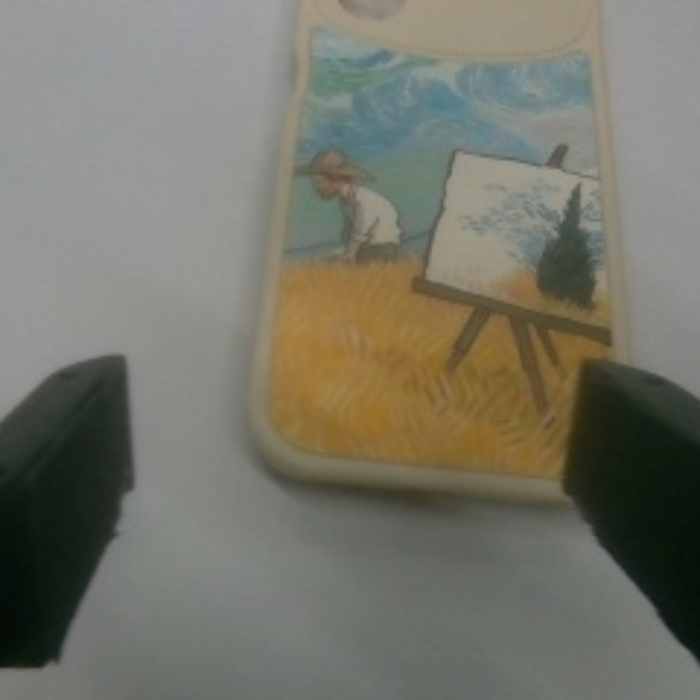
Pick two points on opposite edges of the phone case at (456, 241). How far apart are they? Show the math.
Real span ≈ 8.0 cm
Opposite edges: (274, 226), (620, 255)
Span in pixels = √((620 − 274)² + (255 − 226)²) = 347 px
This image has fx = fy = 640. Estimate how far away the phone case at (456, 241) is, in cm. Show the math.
Distance = focal length × real span / span in pixels = 640 × 8.0 / 347 = 14.8 cm
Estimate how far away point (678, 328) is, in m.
0.154
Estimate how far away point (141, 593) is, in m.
0.134
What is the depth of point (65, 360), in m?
0.151
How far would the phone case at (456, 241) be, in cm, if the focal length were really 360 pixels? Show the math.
Distance = focal length × real span / span in pixels = 360 × 8.0 / 347 = 8.3 cm
